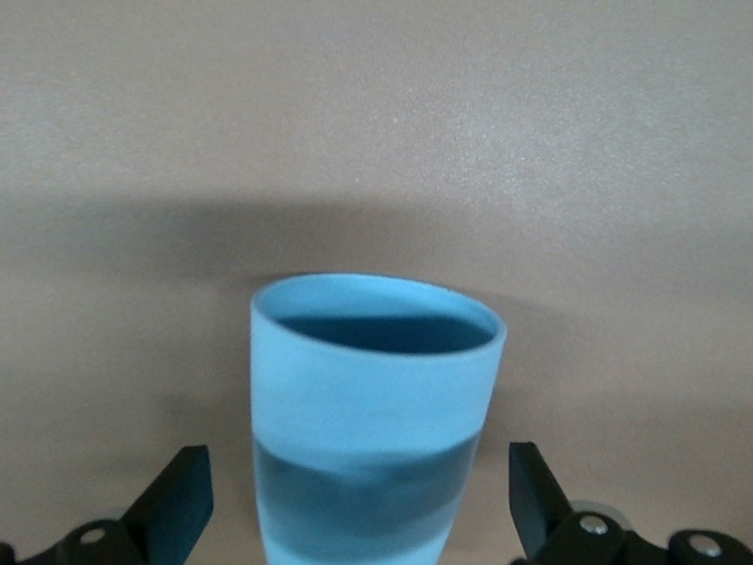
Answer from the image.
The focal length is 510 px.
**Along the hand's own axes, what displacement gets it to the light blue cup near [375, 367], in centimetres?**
0.5 cm right, 3.9 cm up, 2.8 cm back

